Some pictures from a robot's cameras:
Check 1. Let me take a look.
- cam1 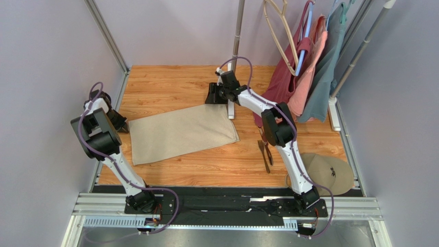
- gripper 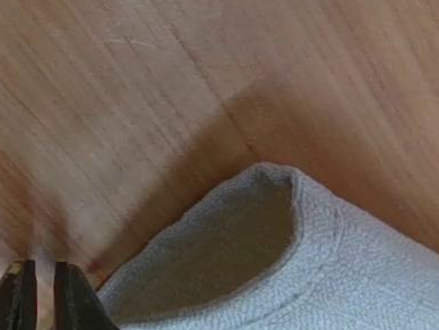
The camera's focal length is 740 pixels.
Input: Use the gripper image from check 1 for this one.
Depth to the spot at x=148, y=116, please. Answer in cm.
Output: 13.3 cm
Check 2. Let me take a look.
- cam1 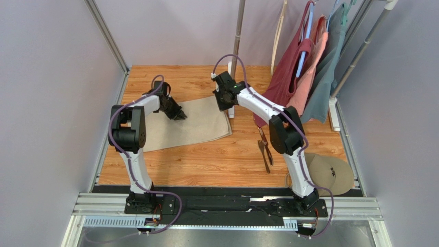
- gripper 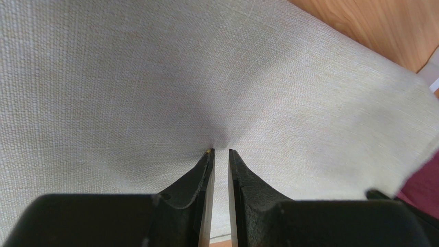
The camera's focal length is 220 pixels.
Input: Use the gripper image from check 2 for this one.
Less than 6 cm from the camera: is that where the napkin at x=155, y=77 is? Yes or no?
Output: no
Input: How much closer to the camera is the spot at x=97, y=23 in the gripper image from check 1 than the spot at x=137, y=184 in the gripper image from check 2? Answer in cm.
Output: 2.4 cm
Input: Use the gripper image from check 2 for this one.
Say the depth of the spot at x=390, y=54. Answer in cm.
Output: 19.1 cm
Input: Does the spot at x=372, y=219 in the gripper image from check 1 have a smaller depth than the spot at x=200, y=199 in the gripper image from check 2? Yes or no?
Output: no
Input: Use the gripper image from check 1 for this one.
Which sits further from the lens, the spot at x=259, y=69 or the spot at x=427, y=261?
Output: the spot at x=427, y=261
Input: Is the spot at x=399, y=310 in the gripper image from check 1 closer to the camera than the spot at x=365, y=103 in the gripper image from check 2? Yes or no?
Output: yes
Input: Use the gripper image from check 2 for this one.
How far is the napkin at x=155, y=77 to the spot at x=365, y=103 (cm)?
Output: 18.1 cm
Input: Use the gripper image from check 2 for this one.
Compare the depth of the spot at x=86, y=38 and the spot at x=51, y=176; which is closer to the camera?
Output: the spot at x=86, y=38
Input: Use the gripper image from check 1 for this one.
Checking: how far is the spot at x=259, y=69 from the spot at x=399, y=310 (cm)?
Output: 5.8 cm
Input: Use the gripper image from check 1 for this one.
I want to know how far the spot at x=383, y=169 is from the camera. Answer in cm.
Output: 15.8 cm
